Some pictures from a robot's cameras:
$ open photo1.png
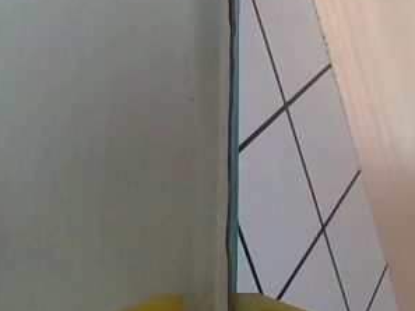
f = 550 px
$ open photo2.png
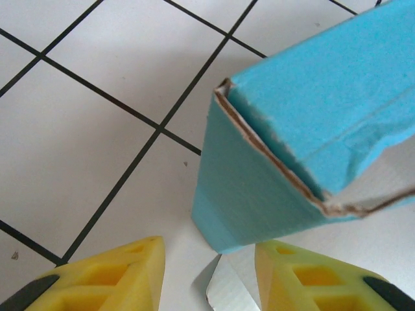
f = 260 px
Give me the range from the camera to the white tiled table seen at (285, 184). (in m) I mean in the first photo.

0.379 meters

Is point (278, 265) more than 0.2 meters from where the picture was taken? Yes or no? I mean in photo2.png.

no

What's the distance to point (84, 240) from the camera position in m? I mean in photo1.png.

0.109 meters

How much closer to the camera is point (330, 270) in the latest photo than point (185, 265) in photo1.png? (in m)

0.031 meters

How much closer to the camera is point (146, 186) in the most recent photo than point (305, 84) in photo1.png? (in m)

0.259 meters

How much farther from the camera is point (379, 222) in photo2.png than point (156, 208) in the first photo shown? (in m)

0.074 meters

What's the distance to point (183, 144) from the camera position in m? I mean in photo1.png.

0.104 meters

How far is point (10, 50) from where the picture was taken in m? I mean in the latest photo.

0.178 meters

